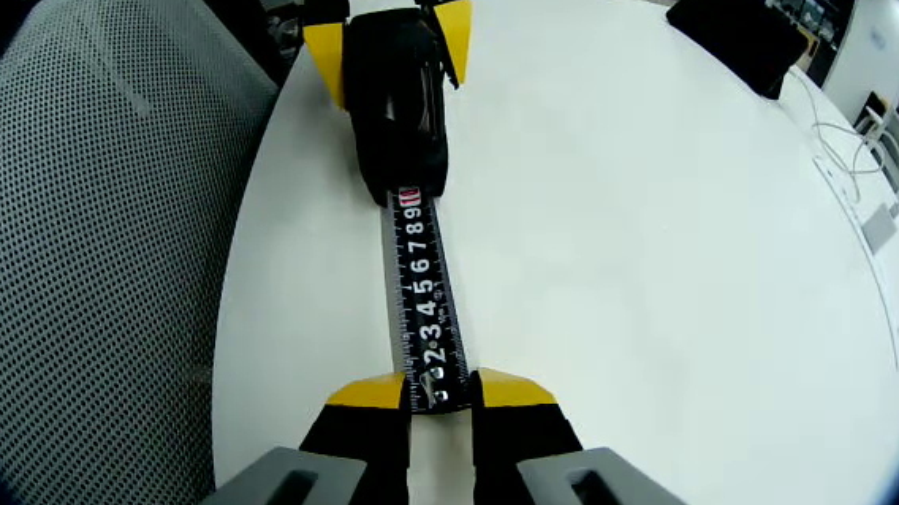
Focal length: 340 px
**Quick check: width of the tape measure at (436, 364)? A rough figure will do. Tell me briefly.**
About 2 centimeters across.

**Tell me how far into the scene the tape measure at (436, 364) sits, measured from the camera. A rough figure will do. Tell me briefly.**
Roughly 12 centimeters.

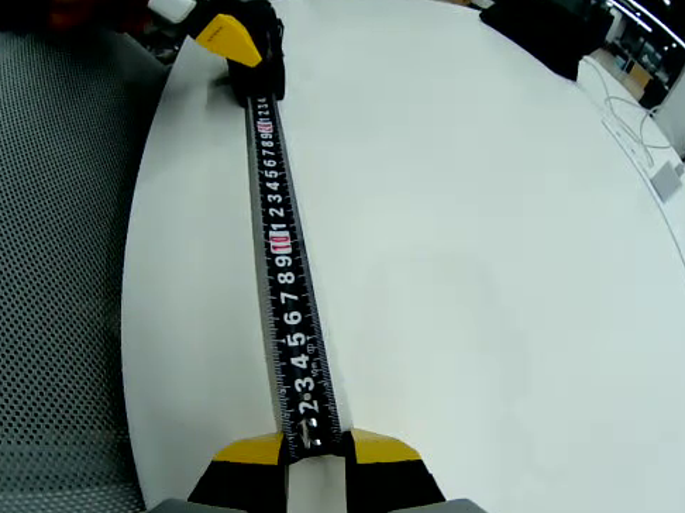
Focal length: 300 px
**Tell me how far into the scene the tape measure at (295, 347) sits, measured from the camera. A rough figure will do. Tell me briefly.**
Roughly 13 centimeters.

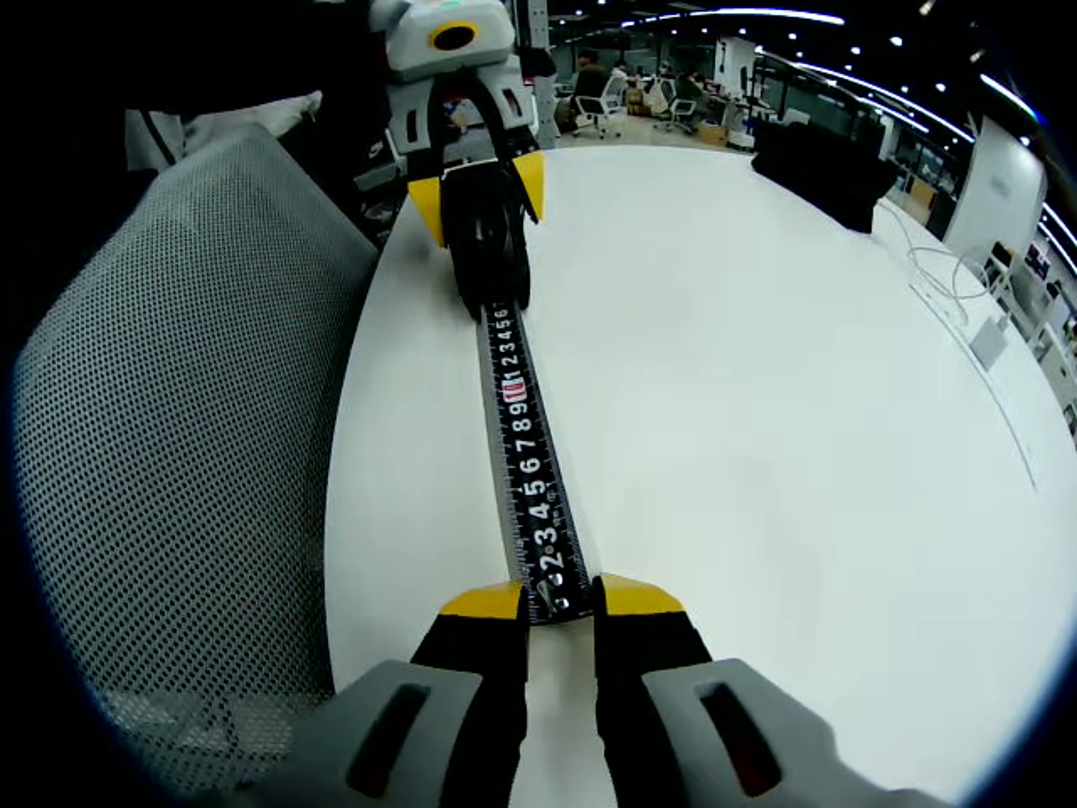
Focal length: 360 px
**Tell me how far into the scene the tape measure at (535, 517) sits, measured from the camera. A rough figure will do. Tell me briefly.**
Roughly 13 centimeters.

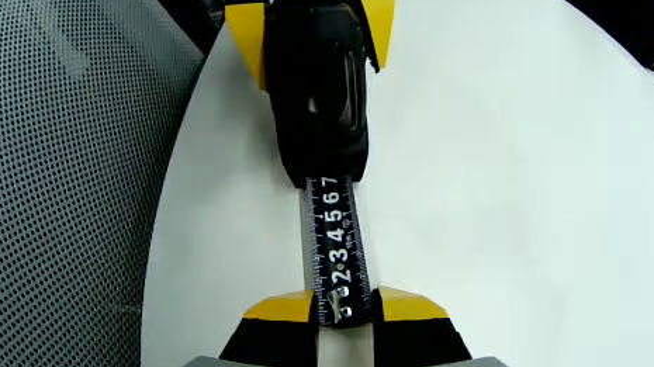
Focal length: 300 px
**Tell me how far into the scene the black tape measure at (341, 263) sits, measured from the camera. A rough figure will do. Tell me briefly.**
Roughly 12 centimeters.

